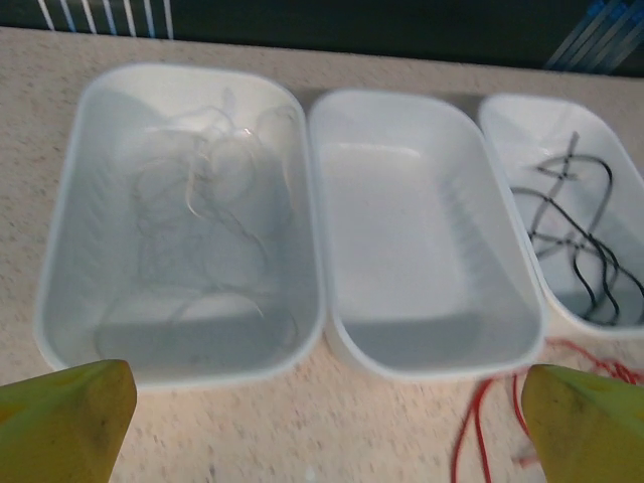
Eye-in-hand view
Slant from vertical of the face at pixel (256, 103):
7 degrees
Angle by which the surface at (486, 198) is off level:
87 degrees
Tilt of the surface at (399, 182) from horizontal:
1 degree
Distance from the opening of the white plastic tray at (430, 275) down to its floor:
6.3 centimeters
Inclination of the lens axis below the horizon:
60 degrees
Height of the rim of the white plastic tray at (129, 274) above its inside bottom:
6.3 centimeters
